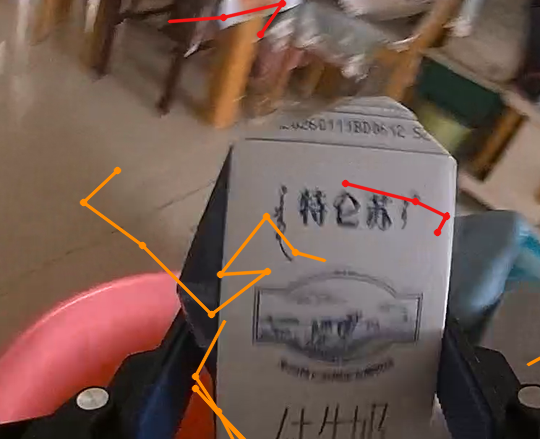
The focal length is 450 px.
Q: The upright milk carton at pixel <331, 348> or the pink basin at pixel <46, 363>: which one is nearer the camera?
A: upright milk carton
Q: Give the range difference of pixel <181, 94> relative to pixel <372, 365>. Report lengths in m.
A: 1.378
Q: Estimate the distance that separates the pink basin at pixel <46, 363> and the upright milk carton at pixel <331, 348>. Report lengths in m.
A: 0.164
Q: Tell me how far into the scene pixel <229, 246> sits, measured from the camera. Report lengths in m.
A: 0.097
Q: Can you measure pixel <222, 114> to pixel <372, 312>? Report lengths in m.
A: 1.304
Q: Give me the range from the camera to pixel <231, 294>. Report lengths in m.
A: 0.096
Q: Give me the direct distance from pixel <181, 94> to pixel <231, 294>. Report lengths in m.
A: 1.479
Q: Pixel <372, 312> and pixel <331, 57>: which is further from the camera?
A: pixel <331, 57>
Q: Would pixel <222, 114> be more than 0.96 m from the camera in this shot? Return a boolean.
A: True
